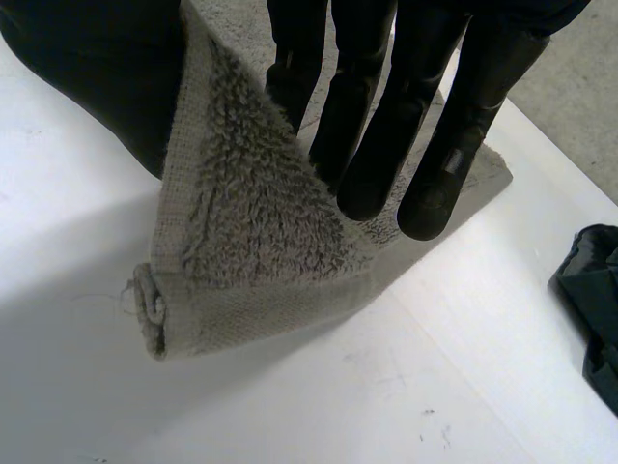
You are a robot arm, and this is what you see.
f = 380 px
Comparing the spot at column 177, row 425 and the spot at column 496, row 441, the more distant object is the spot at column 496, row 441.
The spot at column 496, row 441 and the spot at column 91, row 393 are 176 mm apart.
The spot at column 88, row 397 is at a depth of 110 mm.
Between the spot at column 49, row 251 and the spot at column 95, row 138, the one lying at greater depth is the spot at column 95, row 138.
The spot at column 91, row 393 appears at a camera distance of 111 mm.
